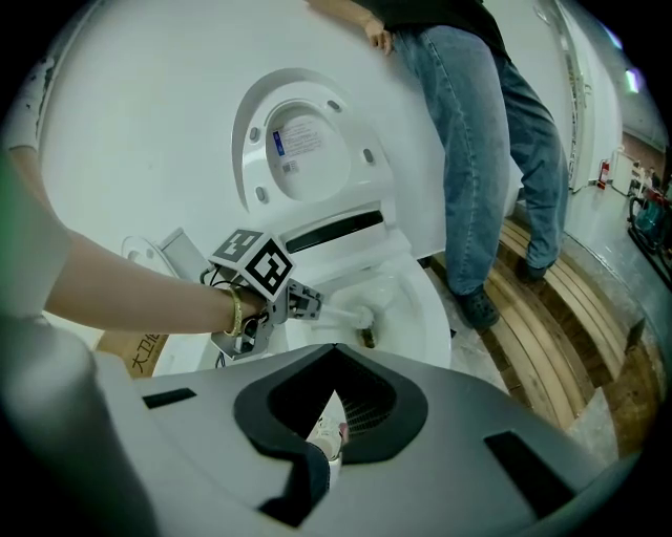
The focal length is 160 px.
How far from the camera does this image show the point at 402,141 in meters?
0.47

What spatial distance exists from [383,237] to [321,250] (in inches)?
7.40

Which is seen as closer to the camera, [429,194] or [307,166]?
[307,166]

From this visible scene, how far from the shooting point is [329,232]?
1.460 feet

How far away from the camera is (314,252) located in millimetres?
450

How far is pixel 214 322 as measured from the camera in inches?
6.06

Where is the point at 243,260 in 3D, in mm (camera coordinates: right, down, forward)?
(-97, -7, 153)

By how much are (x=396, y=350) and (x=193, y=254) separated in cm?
77.1

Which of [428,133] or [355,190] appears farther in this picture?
[428,133]

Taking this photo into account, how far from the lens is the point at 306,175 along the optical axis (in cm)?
43.3

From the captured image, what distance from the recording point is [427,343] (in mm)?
261

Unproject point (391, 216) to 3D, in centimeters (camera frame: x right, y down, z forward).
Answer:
(16.3, -15.0, 44.0)

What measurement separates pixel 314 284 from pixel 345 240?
159mm

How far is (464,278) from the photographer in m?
0.47

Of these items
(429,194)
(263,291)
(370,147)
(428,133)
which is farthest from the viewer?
(429,194)

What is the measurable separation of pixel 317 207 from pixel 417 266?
12.38 inches

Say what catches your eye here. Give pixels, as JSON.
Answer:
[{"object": "shoe", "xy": [328, 431]}]

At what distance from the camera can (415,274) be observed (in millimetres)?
395
